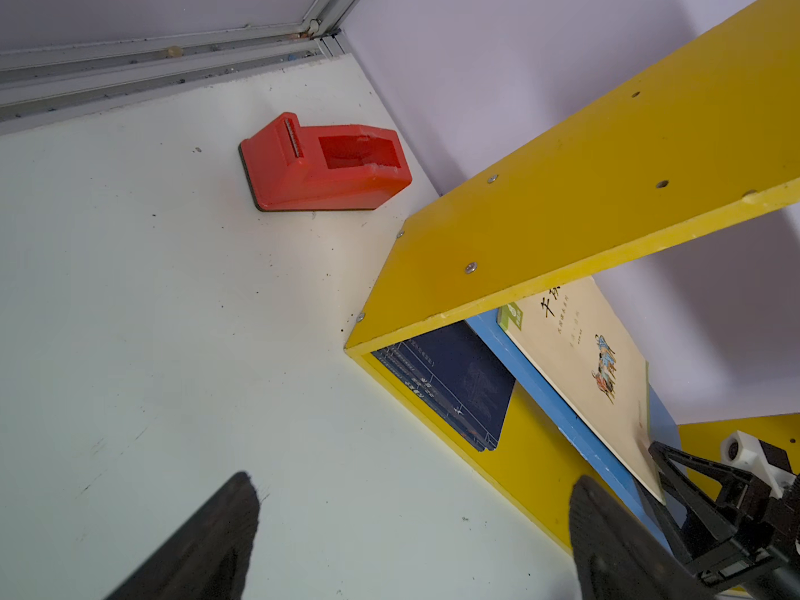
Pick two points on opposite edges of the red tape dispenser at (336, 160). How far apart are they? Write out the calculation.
Physical size ≈ 16.0 cm
Edge pixels: (243, 162), (405, 159)
Apparent size = sqrt((405 - 243)^2 + (162 - 159)^2) = 162 px
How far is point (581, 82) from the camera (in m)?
0.473
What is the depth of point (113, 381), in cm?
23.4
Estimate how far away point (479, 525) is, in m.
0.426
